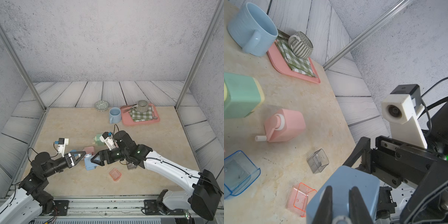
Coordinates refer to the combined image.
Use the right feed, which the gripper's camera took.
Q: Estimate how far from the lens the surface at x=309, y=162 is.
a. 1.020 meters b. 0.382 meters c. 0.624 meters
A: b
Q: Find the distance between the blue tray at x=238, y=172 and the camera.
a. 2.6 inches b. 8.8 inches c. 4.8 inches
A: b
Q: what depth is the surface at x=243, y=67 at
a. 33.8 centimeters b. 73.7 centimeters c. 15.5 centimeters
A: a
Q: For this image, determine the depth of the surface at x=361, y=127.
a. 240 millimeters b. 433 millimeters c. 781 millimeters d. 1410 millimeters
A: c
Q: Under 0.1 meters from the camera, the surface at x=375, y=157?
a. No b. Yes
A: a
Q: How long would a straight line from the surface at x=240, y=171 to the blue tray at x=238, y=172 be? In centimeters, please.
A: 0.5 centimeters
